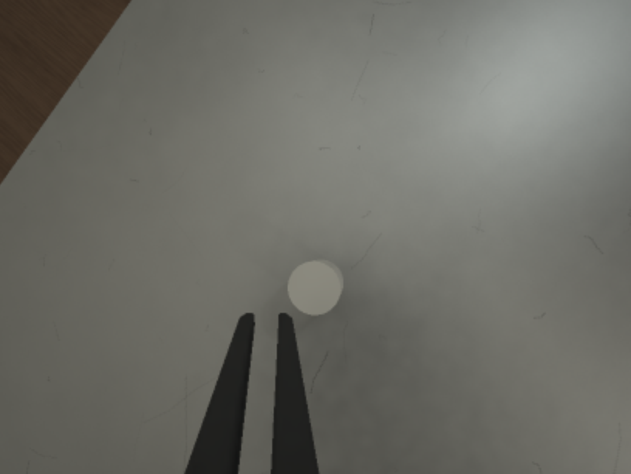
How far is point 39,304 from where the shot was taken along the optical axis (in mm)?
150

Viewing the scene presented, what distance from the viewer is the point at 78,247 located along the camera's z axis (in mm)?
149

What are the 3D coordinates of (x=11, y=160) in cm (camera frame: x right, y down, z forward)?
(-118.2, -29.7, 120.2)

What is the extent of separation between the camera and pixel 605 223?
4.86 inches

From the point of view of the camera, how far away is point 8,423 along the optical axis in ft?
0.492

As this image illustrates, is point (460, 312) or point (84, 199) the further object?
point (84, 199)

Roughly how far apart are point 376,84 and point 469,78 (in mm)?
35

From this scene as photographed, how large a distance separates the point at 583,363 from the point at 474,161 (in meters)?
0.078

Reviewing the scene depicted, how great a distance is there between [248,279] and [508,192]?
0.105 m

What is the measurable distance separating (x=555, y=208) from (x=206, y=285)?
0.448 feet

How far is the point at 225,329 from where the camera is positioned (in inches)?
5.46

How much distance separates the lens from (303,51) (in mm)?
139

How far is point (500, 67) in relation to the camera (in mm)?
129

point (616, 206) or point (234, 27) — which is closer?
point (616, 206)

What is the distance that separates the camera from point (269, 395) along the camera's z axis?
0.135 metres

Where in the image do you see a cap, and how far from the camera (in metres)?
(316, 287), 0.113 metres

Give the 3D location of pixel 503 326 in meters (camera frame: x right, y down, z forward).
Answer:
(0.067, 0.032, 0.126)
